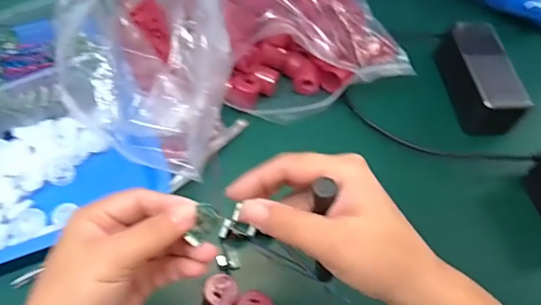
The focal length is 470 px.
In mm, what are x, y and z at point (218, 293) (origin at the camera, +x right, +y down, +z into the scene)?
(-44, 116, 387)

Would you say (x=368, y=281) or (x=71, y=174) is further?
(x=71, y=174)

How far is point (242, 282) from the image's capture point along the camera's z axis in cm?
42.8

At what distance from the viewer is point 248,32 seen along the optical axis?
525mm

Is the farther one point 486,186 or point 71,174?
point 486,186

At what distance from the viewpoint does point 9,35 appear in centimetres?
48.6

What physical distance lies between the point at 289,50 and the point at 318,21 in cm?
4.6

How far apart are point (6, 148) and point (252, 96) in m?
0.264

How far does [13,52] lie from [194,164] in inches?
9.59

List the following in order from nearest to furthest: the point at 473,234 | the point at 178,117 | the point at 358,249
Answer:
the point at 358,249 < the point at 178,117 < the point at 473,234

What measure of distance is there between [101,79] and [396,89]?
0.375m

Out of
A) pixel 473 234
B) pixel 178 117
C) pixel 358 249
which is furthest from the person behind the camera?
pixel 473 234

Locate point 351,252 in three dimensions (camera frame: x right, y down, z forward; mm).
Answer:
(43, 55, 266)

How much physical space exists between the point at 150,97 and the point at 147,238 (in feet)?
0.728

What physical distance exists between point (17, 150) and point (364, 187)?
1.147 feet

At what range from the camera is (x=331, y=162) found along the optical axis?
0.286 meters

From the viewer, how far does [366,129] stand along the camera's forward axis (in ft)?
1.776

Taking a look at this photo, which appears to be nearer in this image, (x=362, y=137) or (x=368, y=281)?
(x=368, y=281)

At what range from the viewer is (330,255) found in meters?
0.267

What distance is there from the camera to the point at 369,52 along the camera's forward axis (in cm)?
53.0

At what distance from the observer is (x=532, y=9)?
2.161 ft

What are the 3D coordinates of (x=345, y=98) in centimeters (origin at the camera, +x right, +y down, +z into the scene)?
(8.5, -6.4, 56.3)

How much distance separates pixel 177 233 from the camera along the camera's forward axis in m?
0.275
